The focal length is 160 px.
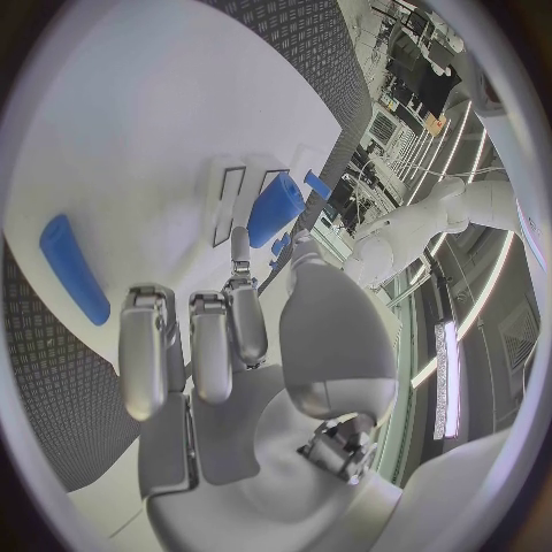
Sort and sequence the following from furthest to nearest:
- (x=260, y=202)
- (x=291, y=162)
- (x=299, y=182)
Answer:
(x=299, y=182)
(x=291, y=162)
(x=260, y=202)

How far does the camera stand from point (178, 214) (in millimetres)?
86

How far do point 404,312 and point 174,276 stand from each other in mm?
3156

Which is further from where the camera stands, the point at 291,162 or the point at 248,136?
the point at 291,162

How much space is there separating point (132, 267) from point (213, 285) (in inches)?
4.74

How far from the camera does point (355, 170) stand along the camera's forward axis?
64.6 centimetres

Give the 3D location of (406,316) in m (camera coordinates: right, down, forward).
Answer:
(2.315, 0.571, 2.014)

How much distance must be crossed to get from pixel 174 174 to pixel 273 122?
0.082m

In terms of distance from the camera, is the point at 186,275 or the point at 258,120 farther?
the point at 186,275

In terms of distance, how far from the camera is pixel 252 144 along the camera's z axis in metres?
0.099

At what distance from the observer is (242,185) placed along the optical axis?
0.336ft

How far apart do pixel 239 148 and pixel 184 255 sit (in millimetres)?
77

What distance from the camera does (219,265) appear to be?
0.173 meters

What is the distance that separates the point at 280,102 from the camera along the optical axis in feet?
0.297

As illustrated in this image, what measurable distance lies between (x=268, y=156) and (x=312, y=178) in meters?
0.108

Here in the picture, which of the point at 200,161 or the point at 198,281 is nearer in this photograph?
the point at 200,161

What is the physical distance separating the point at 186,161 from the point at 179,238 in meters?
0.045

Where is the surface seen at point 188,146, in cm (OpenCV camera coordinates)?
(-4.3, -5.4, 6.4)

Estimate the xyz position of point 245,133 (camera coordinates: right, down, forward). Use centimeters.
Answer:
(-1.7, -7.7, 8.8)

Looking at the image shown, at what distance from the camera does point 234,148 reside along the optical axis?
89mm

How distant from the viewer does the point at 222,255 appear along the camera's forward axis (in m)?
0.168

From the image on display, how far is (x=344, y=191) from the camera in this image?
151.1 centimetres

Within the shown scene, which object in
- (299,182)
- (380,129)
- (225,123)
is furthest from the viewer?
(380,129)
